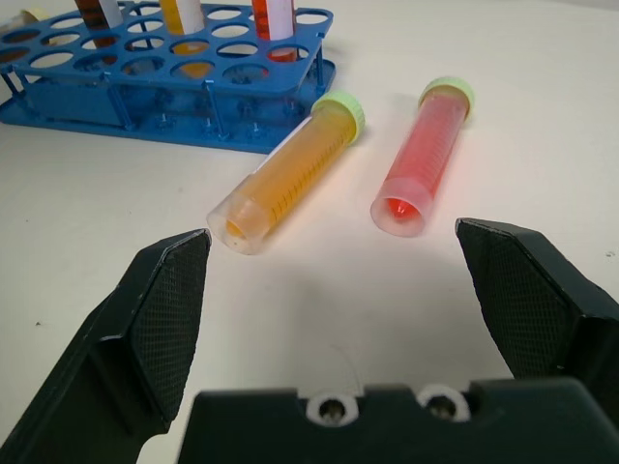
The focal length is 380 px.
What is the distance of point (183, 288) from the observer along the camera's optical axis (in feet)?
0.27

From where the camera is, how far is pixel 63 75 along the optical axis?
0.24 metres

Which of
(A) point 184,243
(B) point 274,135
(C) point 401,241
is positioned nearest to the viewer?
(A) point 184,243

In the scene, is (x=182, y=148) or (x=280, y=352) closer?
(x=280, y=352)

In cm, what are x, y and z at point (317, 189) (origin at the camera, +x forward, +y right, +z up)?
(22.7, 0.8, 2.4)

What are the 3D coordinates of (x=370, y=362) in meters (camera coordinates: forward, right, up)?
(0.157, 0.027, -0.055)

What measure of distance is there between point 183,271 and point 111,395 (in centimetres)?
2.9

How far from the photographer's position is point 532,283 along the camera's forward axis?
0.07 m

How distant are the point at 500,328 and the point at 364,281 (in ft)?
0.33

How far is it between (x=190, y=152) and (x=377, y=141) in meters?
0.13

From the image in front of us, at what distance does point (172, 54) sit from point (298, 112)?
9.4cm

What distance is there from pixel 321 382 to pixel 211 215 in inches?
3.87

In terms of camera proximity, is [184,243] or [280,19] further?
[280,19]

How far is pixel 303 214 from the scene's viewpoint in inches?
8.41

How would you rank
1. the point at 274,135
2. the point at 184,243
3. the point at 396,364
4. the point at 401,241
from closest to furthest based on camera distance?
1. the point at 184,243
2. the point at 396,364
3. the point at 401,241
4. the point at 274,135

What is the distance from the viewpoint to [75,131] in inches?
11.18

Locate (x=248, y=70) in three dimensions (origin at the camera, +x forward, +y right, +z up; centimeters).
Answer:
(24.1, -3.6, 10.2)

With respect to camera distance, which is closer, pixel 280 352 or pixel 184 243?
pixel 184 243

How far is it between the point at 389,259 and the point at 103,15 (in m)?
0.28

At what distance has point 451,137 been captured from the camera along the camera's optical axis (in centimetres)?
22.0

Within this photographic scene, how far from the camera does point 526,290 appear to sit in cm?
7.2

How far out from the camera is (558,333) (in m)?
0.06

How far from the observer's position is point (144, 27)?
306mm
